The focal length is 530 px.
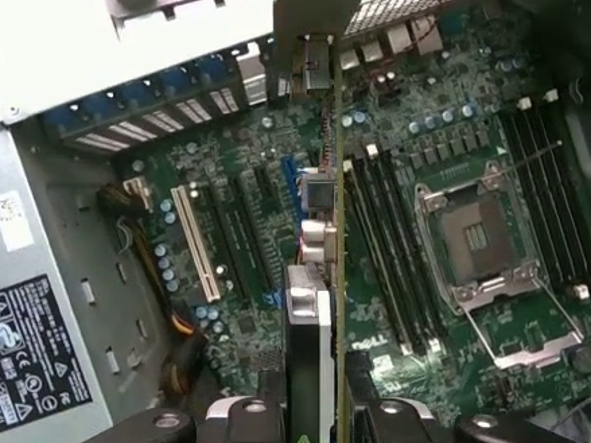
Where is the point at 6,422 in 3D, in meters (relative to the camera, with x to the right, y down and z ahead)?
(-0.137, 0.095, 0.247)

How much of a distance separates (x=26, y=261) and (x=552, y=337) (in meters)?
0.363

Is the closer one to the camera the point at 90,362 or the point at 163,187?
the point at 90,362

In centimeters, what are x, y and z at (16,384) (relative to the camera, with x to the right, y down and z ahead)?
(-13.1, 7.6, 24.6)

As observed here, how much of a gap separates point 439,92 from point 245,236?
17.8cm

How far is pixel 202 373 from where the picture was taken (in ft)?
1.137

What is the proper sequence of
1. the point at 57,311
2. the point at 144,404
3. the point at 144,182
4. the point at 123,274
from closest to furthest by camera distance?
the point at 57,311, the point at 144,404, the point at 123,274, the point at 144,182

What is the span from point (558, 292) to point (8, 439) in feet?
1.206

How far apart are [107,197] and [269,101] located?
138 millimetres

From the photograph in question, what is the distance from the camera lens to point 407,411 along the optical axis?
10.8cm

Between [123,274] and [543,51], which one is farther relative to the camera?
[543,51]

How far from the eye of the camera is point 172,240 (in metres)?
0.388

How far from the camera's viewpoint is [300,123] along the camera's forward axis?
38.9 cm

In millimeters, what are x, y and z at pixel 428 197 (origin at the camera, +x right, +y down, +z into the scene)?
(98, -18, 392)

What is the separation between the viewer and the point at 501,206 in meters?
0.396

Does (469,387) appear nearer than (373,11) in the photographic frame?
No

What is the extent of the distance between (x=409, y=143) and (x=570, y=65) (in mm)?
122

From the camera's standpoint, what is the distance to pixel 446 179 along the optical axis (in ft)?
1.292

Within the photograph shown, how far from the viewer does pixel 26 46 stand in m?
0.395

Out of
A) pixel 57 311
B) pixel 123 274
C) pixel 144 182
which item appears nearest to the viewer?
pixel 57 311

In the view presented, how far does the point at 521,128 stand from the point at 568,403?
211 millimetres

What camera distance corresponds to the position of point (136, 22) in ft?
1.306

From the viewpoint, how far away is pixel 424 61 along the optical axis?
0.389 metres
